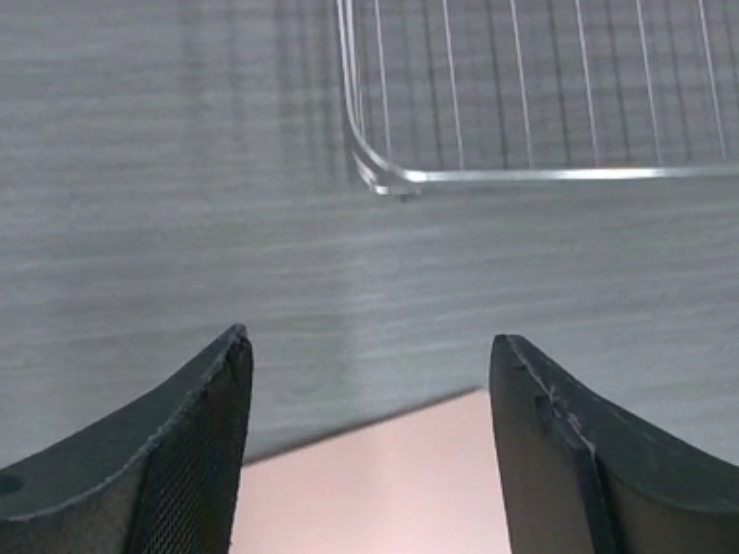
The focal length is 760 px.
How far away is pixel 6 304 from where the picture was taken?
0.311 m

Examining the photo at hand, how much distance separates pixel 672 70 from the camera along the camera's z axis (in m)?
0.351

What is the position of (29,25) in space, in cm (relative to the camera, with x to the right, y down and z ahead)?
(-14.6, -10.8, 32.6)

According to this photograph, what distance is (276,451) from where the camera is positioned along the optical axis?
0.314 metres

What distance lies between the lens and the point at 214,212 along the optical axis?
32.4cm

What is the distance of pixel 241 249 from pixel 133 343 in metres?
0.058

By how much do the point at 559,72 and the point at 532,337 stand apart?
12.4 cm

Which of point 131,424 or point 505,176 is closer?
point 131,424

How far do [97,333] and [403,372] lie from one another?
127mm

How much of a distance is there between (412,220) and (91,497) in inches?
10.53

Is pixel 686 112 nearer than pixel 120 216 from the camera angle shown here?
No

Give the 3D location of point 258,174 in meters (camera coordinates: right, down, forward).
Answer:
(-0.048, -0.045, 0.327)

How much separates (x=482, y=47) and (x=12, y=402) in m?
0.252

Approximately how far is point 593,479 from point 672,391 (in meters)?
0.277

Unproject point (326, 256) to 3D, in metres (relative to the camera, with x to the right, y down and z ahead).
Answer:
(-0.018, -0.009, 0.326)

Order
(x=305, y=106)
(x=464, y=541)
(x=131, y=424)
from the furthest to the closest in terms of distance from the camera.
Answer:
(x=305, y=106), (x=464, y=541), (x=131, y=424)

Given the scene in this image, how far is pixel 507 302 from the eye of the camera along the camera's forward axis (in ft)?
1.086

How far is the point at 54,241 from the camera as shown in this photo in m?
0.316

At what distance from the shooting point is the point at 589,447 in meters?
0.088

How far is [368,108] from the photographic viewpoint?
336 millimetres

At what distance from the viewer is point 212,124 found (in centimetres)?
32.8

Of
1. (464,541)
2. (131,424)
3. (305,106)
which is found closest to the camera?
(131,424)

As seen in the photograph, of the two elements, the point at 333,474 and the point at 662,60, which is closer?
the point at 333,474
